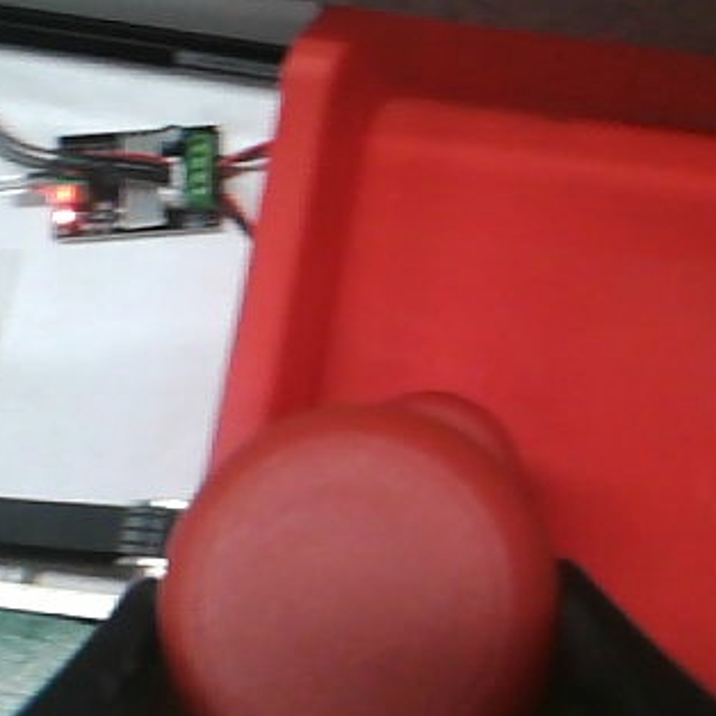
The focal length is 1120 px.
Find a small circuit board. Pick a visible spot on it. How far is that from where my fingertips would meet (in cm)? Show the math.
Where the fingertips would meet: at (370, 658), depth ≈ 11.7 cm
Small circuit board: at (153, 183), depth ≈ 33.2 cm
Ahead = object depth - fingertip depth = 33.2 - 11.7 = 21.5 cm
Right of the fingertips ≈ -5.9 cm
Down from the fingertips ≈ -8.1 cm
Total distance = sqrt(ahead^2 + right^2 + down^2) = sqrt(21.5^2 + (-5.9)^2 + (-8.1)^2) = 23.7 cm
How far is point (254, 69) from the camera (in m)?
0.353
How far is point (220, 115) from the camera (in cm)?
34.7
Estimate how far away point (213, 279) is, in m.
0.330
